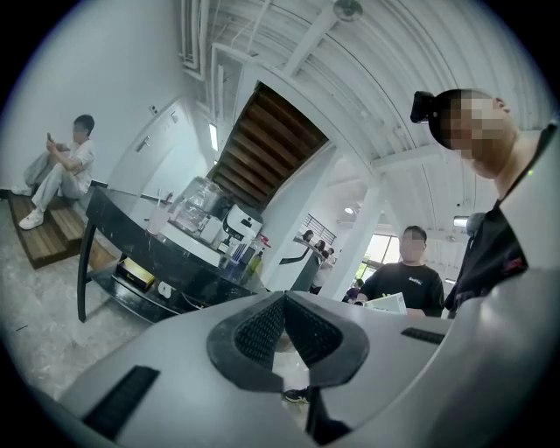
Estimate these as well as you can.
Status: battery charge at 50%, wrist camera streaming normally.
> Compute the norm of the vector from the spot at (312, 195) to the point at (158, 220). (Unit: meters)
1.39 m
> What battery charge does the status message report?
50%
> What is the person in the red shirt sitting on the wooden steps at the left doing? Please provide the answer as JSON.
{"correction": "The person seated on the wooden steps is wearing a light-coloured shirt, not a red one.", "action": "Sitting and looking at an object held in the hands"}
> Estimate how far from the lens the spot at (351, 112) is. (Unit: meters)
1.21 m
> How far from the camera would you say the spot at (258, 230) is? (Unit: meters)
2.00 m
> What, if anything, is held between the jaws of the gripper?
Nothing visible
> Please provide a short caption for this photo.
Wide-angle view of people in a bright indoor space
